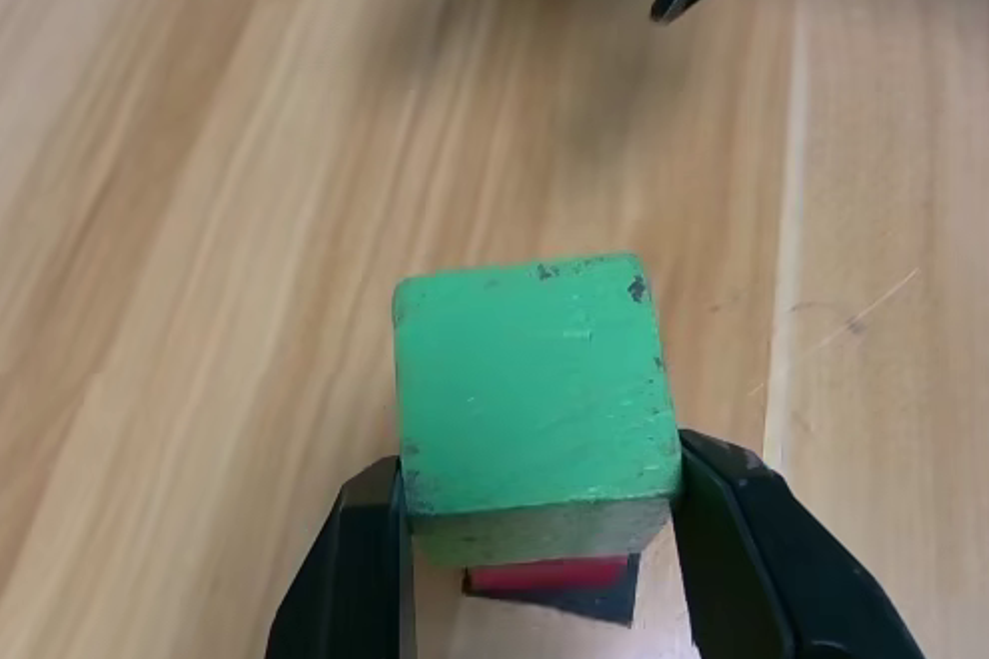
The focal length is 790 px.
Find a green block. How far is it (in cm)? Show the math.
Location: (540, 438)
Opposite edges: (400, 426), (670, 399)
Span in pixels = sqrt((670 - 400)**2 + (426 - 399)**2) = 271 px
Real span ~ 4.1 cm
Depth = focal length * real span / span in pixels = 790 * 4.1 / 271 = 12.0 cm
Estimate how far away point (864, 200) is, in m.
0.269
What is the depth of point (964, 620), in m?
0.219
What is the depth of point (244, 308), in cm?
27.4
